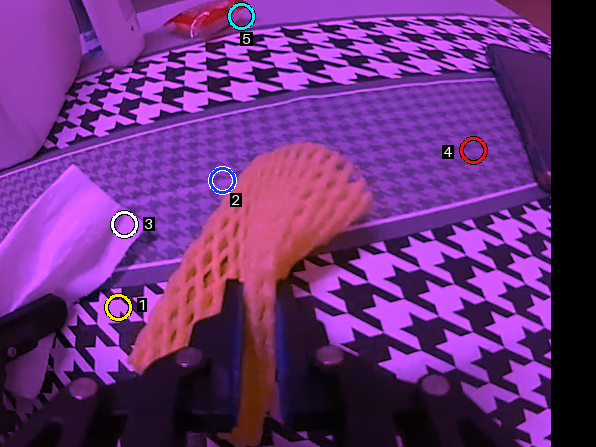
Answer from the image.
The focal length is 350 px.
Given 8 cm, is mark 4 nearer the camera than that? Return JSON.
{"answer": false}
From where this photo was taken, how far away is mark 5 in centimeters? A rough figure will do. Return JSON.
{"answer_cm": 32}
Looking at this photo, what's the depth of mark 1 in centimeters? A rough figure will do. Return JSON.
{"answer_cm": 14}
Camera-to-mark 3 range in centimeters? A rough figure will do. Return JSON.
{"answer_cm": 16}
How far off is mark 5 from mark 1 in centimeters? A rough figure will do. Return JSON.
{"answer_cm": 31}
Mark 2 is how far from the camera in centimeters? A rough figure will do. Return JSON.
{"answer_cm": 18}
